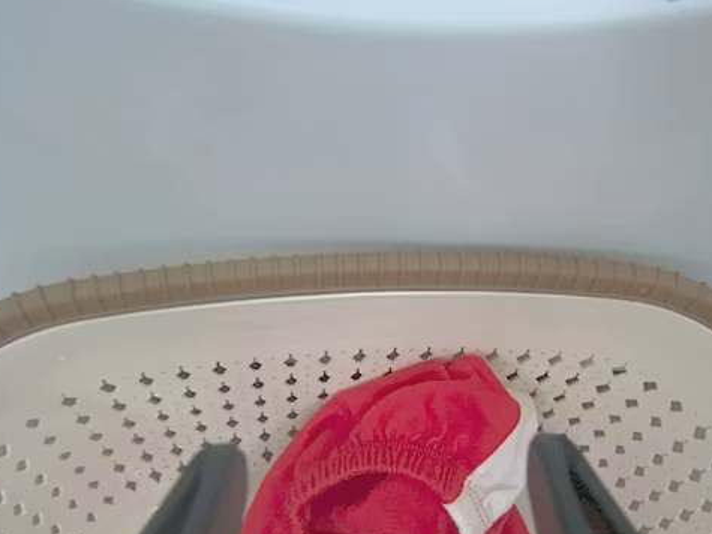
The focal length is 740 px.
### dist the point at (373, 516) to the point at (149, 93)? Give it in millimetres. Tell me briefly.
Around 158 millimetres.

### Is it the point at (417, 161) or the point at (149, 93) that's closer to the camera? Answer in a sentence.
The point at (149, 93) sits closer.

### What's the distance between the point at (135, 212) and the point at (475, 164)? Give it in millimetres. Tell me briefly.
approx 97 millimetres

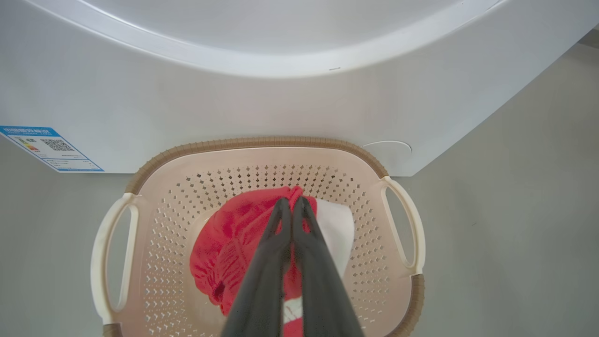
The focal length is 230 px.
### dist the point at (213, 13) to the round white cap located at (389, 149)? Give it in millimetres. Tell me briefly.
Around 283 millimetres.

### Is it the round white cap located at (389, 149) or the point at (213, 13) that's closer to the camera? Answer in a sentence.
The point at (213, 13) sits closer.

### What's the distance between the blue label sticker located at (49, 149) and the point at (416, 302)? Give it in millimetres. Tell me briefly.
approx 428 millimetres

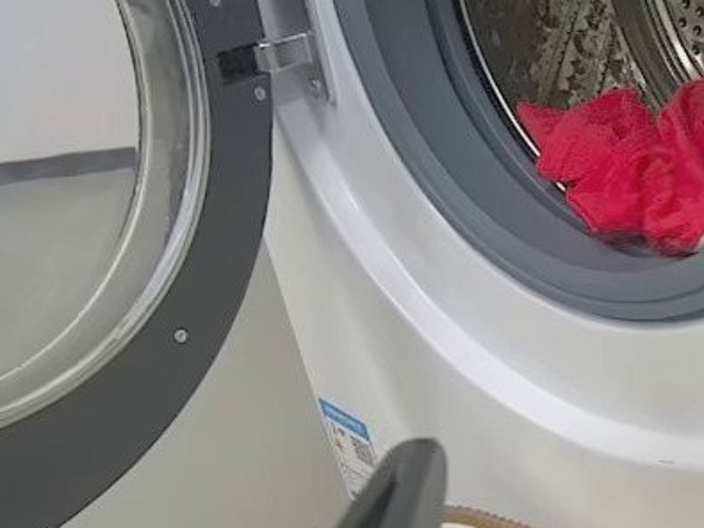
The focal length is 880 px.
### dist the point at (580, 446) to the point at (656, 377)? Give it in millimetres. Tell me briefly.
Around 74 millimetres.

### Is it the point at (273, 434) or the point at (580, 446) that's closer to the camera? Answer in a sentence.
The point at (580, 446) sits closer.

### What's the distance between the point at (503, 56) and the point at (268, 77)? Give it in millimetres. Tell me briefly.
approx 152 millimetres

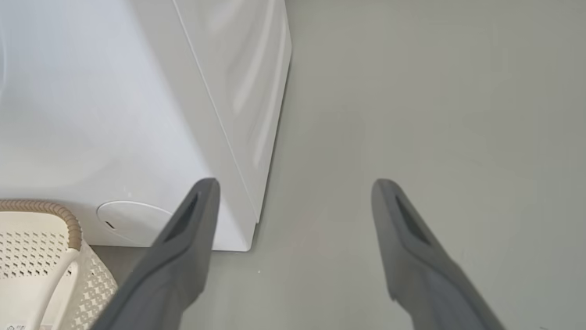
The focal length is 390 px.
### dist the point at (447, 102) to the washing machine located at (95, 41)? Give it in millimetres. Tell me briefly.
Around 493 millimetres.

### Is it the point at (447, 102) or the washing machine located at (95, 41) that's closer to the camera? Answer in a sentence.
The washing machine located at (95, 41) sits closer.

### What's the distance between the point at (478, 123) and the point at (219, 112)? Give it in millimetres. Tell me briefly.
approx 379 millimetres

